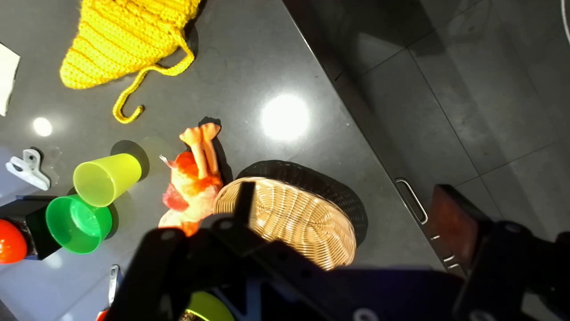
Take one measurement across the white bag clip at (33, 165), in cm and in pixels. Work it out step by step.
Actual size ≈ 6.3 cm
Edges: (24, 181), (40, 154)
Apparent size = sqrt((40 - 24)^2 + (181 - 154)^2) = 31 px
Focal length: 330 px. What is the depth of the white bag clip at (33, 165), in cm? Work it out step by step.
Distance = focal length * actual size / apparent size = 330 * 6.3 / 31 = 67.1 cm
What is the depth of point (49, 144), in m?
0.604
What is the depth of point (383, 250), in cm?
52.6
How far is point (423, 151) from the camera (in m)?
1.426
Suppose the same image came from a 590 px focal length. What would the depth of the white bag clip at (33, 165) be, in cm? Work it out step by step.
Distance = focal length * actual size / apparent size = 590 * 6.3 / 31 = 119.9 cm
